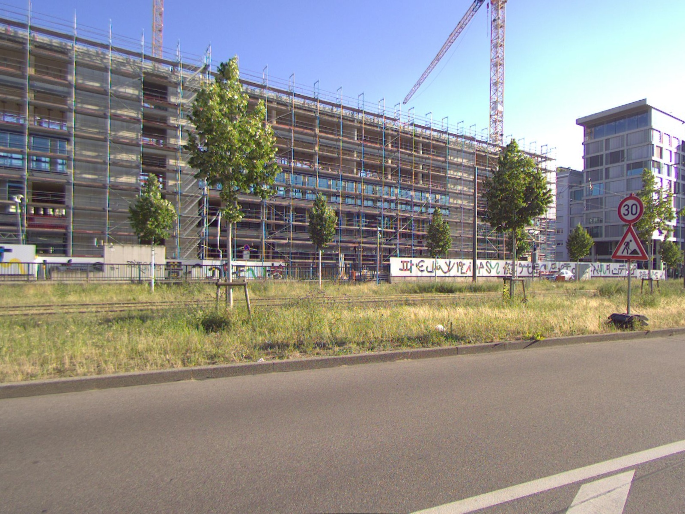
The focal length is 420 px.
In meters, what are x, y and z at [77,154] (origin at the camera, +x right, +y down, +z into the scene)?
(-22.54, -8.35, 36.99)

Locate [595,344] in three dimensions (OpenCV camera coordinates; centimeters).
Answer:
(458, 151, 744)

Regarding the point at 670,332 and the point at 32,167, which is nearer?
the point at 670,332

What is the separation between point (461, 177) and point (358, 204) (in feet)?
60.0

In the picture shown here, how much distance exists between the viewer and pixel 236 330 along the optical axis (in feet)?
25.5

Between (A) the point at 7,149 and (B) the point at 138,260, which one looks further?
(A) the point at 7,149

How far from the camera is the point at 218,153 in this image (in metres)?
8.91

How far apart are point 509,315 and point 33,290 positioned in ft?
65.5

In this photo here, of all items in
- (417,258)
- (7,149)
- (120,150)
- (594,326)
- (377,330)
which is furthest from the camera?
(417,258)

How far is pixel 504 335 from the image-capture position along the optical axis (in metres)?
7.51

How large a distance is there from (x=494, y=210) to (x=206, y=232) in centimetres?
3583

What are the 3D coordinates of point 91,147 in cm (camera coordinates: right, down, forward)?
(-2244, -944, 3890)

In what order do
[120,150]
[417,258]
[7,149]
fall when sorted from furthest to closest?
[417,258]
[120,150]
[7,149]

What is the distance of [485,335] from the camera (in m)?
7.51

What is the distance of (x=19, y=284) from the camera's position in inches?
838

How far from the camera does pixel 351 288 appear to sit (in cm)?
2693

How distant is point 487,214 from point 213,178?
9.67m

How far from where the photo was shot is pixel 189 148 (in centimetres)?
943

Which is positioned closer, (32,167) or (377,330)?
(377,330)

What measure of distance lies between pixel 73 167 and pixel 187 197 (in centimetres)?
968

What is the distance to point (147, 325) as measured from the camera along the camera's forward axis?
8.37 m

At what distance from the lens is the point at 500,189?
14380 mm

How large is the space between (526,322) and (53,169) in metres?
40.0
